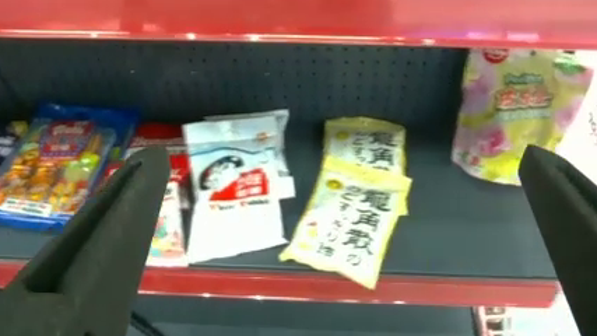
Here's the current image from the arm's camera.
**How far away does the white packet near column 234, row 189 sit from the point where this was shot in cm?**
67.3 centimeters or so.

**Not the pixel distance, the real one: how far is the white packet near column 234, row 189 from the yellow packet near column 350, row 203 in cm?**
About 17.0 centimeters apart.

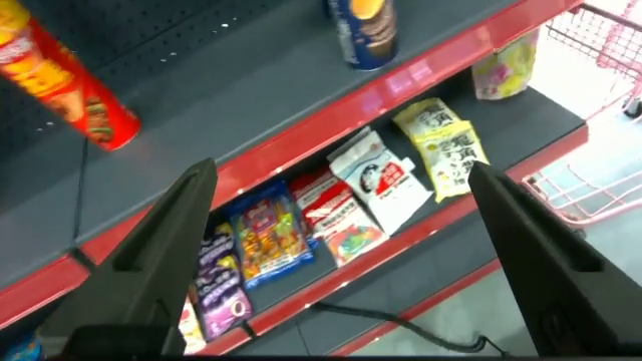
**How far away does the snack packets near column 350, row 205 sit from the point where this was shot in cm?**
74.1 centimeters or so.

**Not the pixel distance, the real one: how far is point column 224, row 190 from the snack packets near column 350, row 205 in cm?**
About 39.5 centimeters apart.

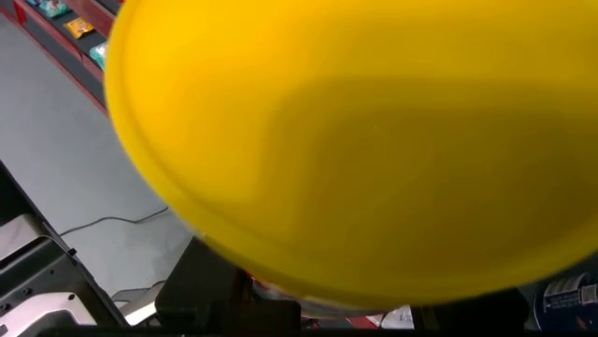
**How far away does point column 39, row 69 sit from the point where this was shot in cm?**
163.1 centimeters or so.

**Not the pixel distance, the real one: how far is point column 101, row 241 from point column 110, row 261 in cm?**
About 10.0 centimeters apart.

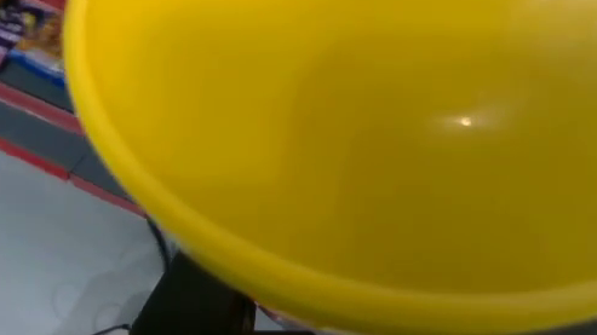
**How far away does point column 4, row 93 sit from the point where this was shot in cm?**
85.6 centimeters or so.

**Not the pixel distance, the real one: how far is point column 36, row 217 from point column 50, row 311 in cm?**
About 27.1 centimeters apart.

